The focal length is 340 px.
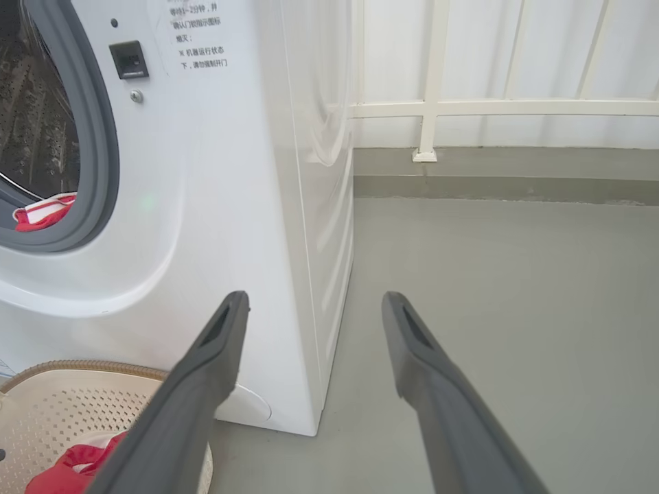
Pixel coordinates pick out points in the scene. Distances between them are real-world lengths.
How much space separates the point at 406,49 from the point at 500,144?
17.13 inches

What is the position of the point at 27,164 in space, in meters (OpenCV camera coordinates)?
(-0.501, -0.140, 0.521)

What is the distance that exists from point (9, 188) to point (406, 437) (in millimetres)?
623

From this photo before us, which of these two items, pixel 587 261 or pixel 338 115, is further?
pixel 587 261

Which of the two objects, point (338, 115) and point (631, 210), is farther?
point (631, 210)

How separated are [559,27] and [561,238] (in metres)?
0.590

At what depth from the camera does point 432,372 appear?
7.7 centimetres

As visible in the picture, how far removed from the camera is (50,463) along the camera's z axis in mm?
415

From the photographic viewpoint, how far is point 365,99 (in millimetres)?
1172

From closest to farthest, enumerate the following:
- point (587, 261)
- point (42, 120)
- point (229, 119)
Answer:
point (229, 119) < point (42, 120) < point (587, 261)

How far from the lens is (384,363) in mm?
563

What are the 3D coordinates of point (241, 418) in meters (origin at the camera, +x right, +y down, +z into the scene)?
(-0.122, 0.236, 0.436)

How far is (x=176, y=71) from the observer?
201 millimetres

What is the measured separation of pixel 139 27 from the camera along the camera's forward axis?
20.8 cm

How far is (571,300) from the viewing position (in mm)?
674

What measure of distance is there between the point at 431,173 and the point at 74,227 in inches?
37.17

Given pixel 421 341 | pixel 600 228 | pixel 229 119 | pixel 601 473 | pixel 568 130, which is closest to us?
pixel 421 341

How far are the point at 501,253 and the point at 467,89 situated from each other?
57.7 centimetres

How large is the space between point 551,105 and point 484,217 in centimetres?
39.1

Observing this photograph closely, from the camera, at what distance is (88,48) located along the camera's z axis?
0.220 meters

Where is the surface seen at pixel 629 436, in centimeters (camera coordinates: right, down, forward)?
(40.7, 25.6, 44.7)

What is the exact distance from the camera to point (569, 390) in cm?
51.1

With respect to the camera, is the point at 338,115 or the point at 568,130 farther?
the point at 568,130
